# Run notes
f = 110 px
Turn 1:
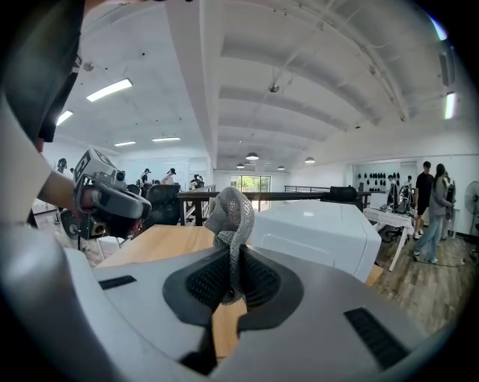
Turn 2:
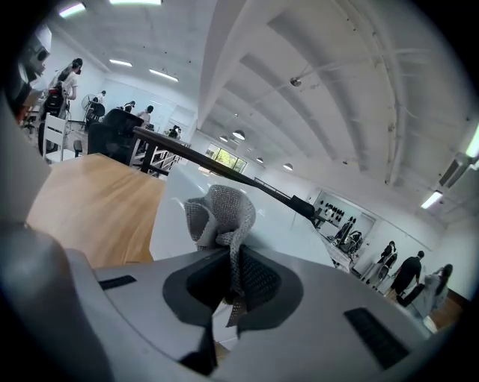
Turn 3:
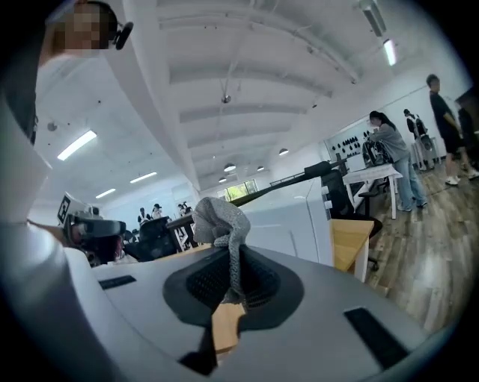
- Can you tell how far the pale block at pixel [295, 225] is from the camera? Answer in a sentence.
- It's roughly 0.7 feet from the lens.
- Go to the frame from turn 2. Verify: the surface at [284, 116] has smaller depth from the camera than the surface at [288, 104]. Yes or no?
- No
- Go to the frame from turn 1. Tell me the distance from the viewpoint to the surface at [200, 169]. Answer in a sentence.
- The camera is 18.2 feet from the surface at [200, 169].
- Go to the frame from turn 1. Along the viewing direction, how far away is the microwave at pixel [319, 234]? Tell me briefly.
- Around 0.6 feet.
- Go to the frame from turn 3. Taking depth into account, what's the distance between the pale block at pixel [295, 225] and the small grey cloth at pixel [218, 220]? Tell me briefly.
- 0.6 feet or so.
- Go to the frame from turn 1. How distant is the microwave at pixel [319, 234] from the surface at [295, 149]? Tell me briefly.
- Approximately 23.6 feet.
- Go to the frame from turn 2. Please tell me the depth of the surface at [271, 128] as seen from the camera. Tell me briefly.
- Maybe 15.6 feet.
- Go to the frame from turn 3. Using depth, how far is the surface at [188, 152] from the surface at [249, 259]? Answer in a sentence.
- The distance is about 17.2 feet.
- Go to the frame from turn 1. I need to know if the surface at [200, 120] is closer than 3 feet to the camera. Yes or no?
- No
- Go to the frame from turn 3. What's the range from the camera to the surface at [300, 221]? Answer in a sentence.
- I'd estimate 0.7 feet.
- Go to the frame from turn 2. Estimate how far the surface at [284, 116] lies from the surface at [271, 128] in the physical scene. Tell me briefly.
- About 3.6 feet apart.
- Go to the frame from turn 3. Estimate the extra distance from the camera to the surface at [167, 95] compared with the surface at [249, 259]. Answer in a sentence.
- It's 6.3 feet farther away.
